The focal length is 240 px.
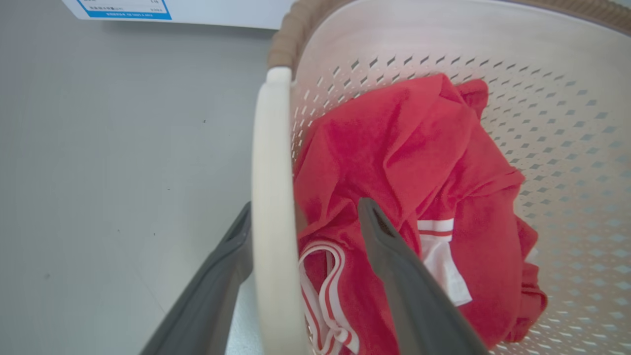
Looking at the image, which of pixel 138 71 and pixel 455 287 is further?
pixel 138 71

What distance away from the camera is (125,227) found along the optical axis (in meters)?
0.197

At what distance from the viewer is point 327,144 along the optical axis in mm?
153

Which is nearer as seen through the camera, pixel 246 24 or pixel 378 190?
pixel 378 190

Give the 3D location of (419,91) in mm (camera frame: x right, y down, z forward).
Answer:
(67, -49, 151)

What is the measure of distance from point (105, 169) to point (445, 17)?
0.276 m

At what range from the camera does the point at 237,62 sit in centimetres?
23.7

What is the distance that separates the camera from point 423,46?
5.65 inches

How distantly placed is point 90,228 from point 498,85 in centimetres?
35.7

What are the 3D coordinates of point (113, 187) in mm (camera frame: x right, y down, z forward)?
(-171, 15, 201)

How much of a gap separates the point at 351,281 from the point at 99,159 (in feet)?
0.760

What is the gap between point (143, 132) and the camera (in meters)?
0.213

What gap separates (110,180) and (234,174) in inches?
4.10

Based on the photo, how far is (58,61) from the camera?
8.45 inches

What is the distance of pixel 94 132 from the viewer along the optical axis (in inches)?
8.17

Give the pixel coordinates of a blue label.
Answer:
[123,7]

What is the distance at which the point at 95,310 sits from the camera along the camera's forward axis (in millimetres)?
181

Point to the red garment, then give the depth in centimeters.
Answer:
(394, 158), 15.1 centimeters

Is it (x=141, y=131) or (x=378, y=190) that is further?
(x=141, y=131)
